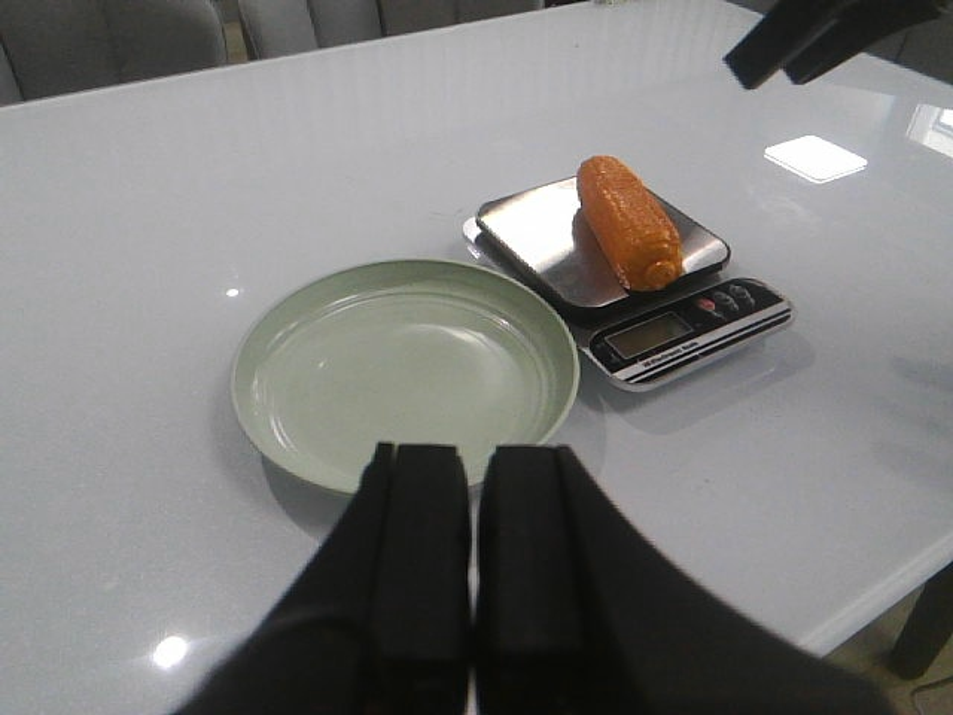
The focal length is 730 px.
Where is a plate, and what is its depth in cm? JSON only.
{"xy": [395, 350], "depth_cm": 46.0}
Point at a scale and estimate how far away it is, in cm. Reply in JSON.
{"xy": [646, 338], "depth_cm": 44.5}
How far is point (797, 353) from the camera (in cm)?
47.4
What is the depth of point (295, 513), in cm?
37.4
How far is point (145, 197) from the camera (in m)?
0.624
